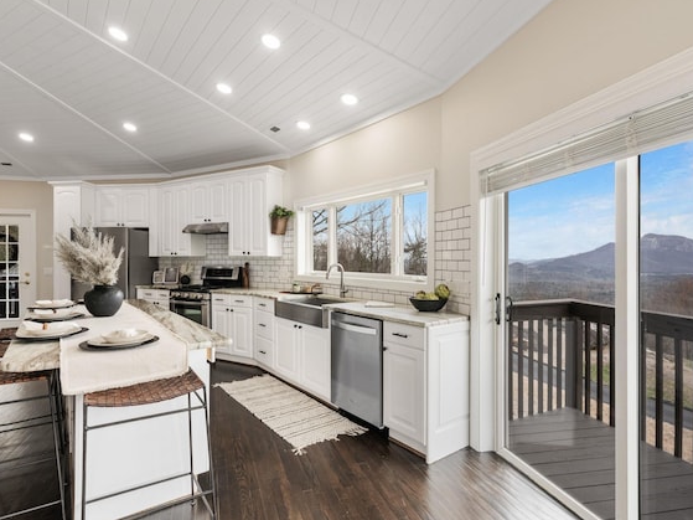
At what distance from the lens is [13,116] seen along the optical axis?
476cm

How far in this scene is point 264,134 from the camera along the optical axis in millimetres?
4578

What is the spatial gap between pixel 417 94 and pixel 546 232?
163 cm

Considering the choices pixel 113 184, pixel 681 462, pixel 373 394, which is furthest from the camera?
pixel 113 184

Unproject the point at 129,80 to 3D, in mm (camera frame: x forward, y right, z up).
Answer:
(3803, -2167, 1792)

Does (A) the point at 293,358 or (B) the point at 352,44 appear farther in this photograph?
(A) the point at 293,358

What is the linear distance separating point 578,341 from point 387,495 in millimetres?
1359

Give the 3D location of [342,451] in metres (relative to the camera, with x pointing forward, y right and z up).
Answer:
(2.70, -0.03, -1.32)

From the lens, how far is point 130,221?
5980 millimetres

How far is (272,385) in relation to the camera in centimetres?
406

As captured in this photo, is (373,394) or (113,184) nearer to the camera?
(373,394)

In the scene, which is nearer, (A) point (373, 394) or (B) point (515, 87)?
(B) point (515, 87)

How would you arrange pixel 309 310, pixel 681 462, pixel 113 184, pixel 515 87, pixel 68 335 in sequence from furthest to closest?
pixel 113 184, pixel 309 310, pixel 515 87, pixel 68 335, pixel 681 462

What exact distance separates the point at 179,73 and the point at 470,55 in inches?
104

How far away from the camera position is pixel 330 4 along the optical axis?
8.27 feet

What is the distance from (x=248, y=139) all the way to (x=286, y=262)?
160 cm

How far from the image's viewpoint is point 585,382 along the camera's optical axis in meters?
2.14

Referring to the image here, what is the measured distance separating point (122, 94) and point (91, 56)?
1.93ft

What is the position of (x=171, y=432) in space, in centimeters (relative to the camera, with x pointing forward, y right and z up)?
(207, -94, -93)

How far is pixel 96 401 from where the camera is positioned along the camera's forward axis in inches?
62.7

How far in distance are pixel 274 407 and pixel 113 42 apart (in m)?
3.49

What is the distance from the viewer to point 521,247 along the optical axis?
8.56 feet

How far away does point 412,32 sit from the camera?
2.63 m
